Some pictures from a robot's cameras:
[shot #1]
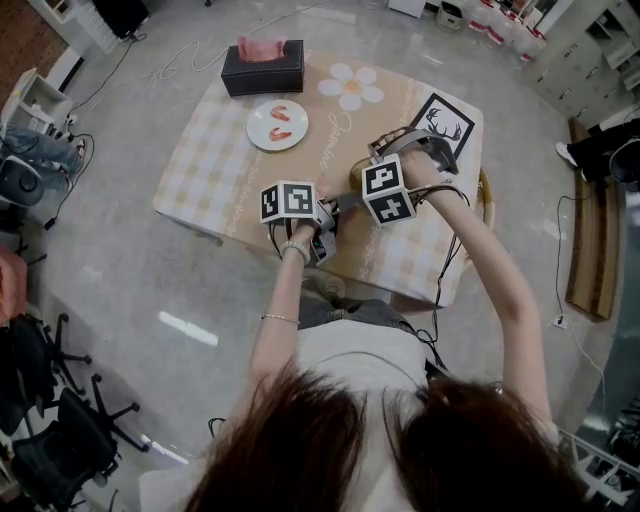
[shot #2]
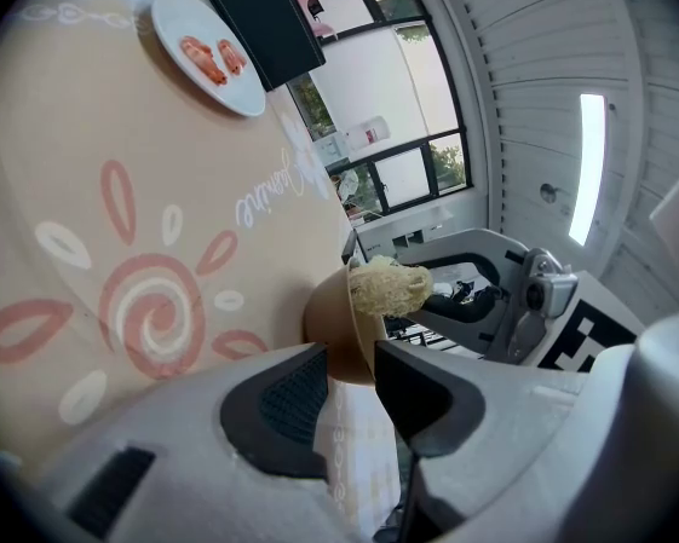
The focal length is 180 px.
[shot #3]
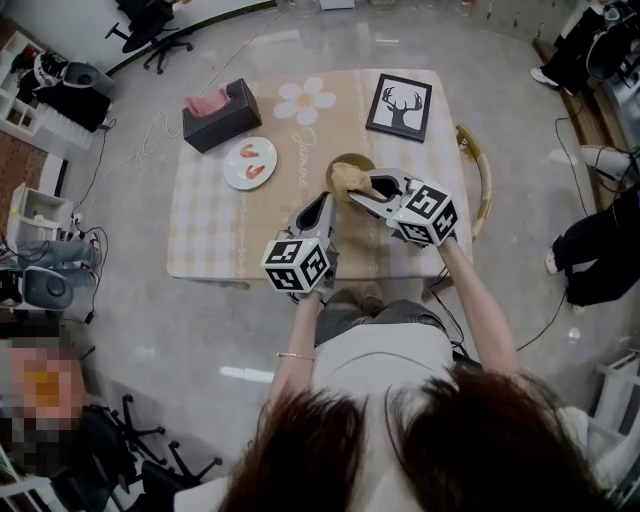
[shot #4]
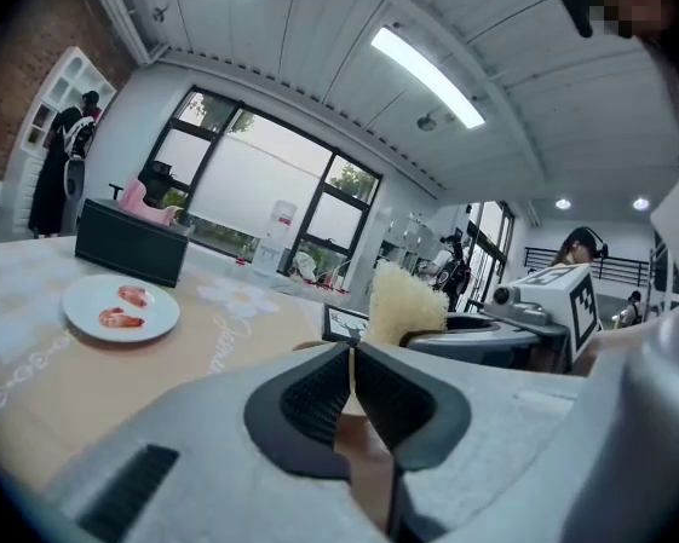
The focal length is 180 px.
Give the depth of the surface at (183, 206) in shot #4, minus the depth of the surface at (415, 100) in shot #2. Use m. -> 0.33 m
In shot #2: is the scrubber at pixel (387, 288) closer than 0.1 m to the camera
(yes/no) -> No
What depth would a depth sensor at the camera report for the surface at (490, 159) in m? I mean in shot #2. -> 1.80 m
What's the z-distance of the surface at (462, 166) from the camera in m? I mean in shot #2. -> 2.27 m
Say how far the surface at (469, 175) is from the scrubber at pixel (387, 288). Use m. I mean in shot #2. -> 3.43 m
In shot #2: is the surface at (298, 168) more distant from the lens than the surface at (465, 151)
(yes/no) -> No
